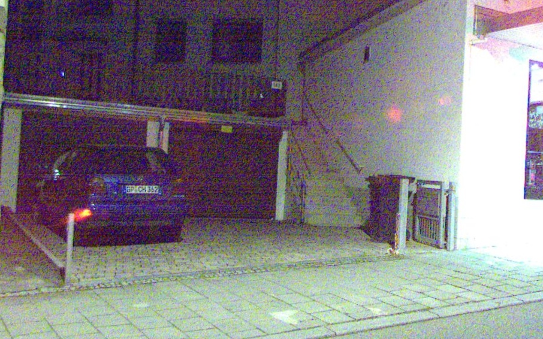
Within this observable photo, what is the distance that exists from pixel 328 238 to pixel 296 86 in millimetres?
8754

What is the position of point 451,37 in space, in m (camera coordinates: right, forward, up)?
(2.80, 9.17, 1.98)

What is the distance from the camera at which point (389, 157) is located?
11.1m

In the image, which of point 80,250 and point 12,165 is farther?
point 12,165

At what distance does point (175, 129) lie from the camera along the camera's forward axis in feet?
42.5

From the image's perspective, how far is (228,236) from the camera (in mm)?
9128

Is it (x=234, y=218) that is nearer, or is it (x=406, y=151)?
(x=406, y=151)

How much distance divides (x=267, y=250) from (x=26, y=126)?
6.44 m

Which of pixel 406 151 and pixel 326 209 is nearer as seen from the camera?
pixel 406 151

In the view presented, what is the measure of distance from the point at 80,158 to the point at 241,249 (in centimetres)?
254

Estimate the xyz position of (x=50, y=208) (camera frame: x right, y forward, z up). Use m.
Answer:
(-3.42, 9.13, -0.57)

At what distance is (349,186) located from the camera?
42.5ft

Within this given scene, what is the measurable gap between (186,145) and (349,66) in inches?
158

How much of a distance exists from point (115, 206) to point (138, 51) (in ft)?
39.8

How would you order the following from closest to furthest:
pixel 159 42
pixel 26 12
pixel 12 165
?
pixel 12 165 < pixel 26 12 < pixel 159 42

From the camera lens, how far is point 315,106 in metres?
15.4

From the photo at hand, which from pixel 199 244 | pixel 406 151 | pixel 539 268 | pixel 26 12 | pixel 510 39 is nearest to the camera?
pixel 539 268

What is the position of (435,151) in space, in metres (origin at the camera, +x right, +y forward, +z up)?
(2.63, 9.51, 0.28)

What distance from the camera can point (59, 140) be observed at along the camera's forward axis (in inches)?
476

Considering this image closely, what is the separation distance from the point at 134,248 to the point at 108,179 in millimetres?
965

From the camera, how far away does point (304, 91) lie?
1621 centimetres

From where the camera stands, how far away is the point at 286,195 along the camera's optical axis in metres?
13.7

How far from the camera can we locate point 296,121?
1620cm
